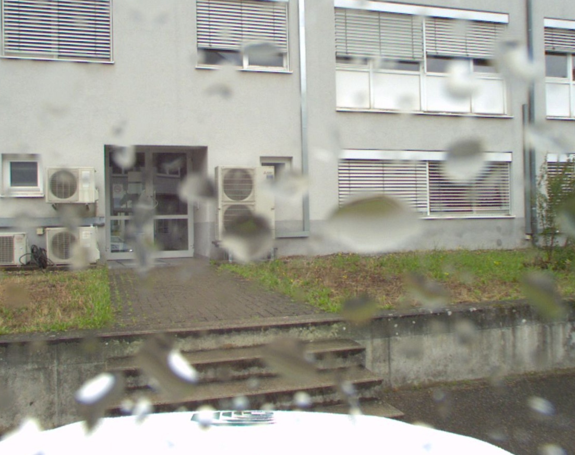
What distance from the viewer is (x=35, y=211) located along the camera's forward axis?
27.5 ft

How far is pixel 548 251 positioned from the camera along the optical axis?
7.59 metres

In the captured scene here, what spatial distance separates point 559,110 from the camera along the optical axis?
12.6 m

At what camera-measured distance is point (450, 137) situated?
11.4 m

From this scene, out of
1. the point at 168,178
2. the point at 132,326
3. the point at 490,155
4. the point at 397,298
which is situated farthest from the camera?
the point at 168,178

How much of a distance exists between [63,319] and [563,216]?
656 centimetres

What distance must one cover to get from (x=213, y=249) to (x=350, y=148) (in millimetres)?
3505

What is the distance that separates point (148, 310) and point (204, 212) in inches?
213

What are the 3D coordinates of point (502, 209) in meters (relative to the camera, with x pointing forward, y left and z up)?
(12.06, -4.72, 0.41)

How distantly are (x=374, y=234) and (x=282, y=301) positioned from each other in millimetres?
5987

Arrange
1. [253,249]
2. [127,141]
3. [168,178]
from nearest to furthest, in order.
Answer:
1. [127,141]
2. [253,249]
3. [168,178]

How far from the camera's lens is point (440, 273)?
7017 mm

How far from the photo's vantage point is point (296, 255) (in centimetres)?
1000

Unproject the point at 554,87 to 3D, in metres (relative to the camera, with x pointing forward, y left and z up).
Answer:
(12.57, -6.08, 3.21)

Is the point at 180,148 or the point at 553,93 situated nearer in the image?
the point at 180,148

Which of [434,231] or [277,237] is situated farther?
[434,231]

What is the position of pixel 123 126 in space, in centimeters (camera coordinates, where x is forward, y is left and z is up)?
(890, 302, 182)

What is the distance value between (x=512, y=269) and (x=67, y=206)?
23.2 feet

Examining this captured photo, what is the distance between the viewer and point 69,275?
7537mm

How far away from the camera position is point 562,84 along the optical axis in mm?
12685

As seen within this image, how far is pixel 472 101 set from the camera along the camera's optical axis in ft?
38.7

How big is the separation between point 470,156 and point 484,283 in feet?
19.9

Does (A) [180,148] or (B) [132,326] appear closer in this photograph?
(B) [132,326]
